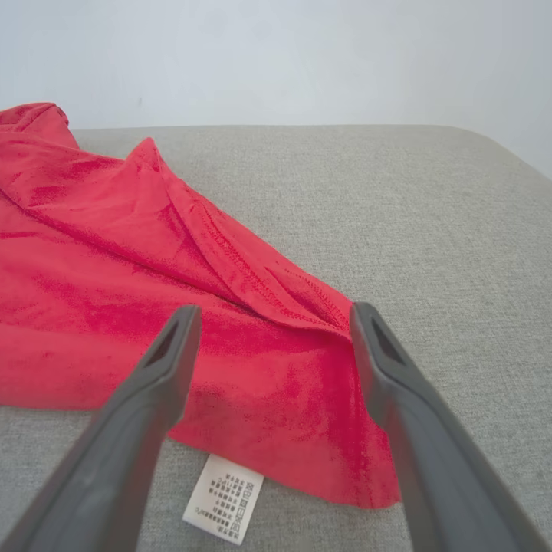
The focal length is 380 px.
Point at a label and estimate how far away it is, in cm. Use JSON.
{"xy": [223, 498], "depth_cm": 15.2}
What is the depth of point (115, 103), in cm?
59.0
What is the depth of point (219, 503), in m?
0.151
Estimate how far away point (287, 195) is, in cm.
29.7
